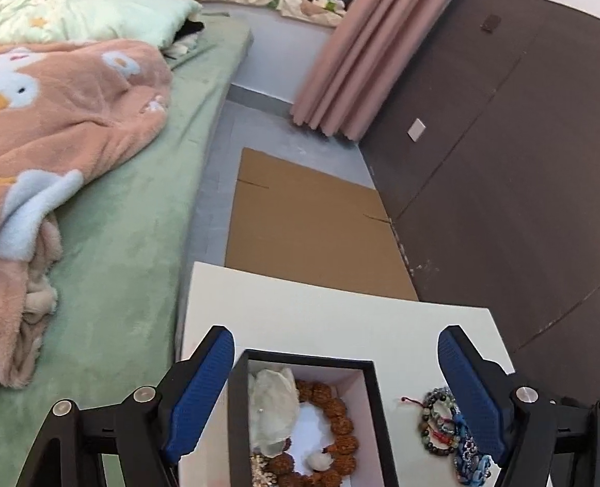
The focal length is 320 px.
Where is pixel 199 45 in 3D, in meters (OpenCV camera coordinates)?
(-0.289, -0.538, 0.719)

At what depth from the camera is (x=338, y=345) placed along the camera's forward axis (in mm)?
299

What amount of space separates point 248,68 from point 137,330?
60.51 inches

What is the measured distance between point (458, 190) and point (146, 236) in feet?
3.29

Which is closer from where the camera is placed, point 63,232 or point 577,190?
point 63,232

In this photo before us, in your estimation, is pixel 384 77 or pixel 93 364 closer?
pixel 93 364

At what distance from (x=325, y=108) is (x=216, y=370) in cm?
156.2

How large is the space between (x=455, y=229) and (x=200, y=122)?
2.808 feet

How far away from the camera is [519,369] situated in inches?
24.93

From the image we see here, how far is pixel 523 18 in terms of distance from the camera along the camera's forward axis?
2.402 feet

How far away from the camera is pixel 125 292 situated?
24.8 centimetres

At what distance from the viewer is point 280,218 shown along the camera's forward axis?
3.554 feet

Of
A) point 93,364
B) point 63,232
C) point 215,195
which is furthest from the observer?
point 215,195

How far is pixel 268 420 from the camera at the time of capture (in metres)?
0.19

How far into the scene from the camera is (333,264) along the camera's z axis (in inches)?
40.69

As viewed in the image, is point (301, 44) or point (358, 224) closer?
point (358, 224)

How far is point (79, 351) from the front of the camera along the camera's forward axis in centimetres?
19.4

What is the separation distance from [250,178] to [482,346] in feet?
3.24

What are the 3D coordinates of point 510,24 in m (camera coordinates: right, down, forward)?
(0.770, -0.847, 0.793)

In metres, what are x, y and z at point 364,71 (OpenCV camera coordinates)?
(0.289, -0.817, 1.327)

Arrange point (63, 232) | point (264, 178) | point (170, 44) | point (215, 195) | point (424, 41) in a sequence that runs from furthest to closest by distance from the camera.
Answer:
point (424, 41) → point (264, 178) → point (215, 195) → point (170, 44) → point (63, 232)

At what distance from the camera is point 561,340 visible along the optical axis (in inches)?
21.42

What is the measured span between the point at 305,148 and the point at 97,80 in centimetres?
123.5
